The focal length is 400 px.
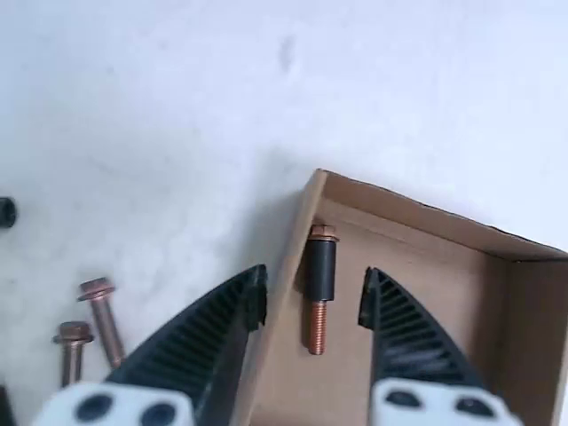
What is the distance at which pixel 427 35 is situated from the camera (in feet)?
0.877

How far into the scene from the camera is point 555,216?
0.876 ft

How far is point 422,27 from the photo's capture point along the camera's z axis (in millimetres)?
267

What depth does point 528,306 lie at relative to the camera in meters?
0.236

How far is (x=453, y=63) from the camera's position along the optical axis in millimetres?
268

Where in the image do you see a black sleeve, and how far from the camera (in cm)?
[319,280], 22.8 cm

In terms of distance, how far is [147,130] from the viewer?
0.238 metres

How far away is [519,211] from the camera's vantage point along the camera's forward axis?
26.4 centimetres

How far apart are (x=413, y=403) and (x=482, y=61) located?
262 millimetres

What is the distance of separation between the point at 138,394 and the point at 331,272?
0.537ft

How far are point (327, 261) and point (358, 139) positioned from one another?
81 mm

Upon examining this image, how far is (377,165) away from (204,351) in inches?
7.41

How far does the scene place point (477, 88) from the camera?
0.269 m

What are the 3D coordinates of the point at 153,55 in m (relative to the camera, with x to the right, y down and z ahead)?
(-0.084, -0.095, 0.243)

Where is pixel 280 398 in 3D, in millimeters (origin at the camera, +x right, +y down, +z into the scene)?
(-7, 107, 233)

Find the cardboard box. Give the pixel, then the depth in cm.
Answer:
[425,221], 22.7 cm
